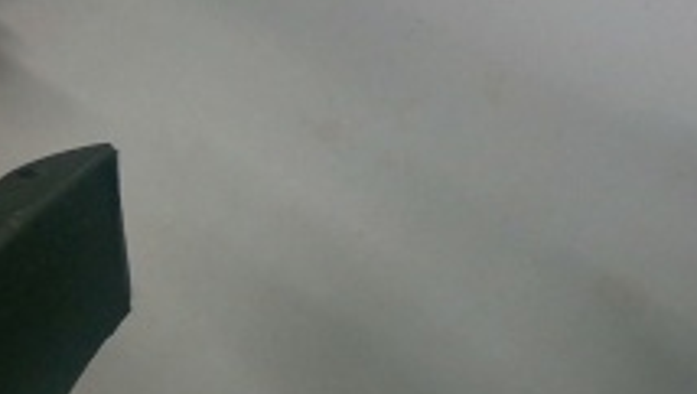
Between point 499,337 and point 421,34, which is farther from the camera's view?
point 421,34

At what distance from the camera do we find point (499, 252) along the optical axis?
0.125 meters

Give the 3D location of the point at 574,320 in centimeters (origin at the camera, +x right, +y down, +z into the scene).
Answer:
(3.8, 2.1, 11.9)

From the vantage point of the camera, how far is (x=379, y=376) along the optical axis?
120mm

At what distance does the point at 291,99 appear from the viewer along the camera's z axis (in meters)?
0.141

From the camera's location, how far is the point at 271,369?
0.123 meters

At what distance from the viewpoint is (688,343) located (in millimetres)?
116

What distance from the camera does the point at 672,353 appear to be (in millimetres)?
116

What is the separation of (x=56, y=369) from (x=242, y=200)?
0.061m

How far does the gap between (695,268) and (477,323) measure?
39mm

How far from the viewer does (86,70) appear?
149mm

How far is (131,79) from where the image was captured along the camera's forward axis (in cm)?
14.7

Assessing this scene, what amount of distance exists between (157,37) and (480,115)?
0.070m

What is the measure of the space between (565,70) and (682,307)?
4.9cm

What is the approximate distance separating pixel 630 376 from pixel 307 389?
0.173 ft

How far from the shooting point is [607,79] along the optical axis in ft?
0.442

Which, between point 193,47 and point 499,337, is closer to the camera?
point 499,337

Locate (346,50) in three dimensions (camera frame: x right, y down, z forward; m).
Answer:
(0.000, -0.030, 0.144)

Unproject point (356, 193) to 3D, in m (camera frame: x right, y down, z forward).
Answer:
(0.002, -0.001, 0.132)

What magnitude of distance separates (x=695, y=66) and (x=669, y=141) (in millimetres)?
18
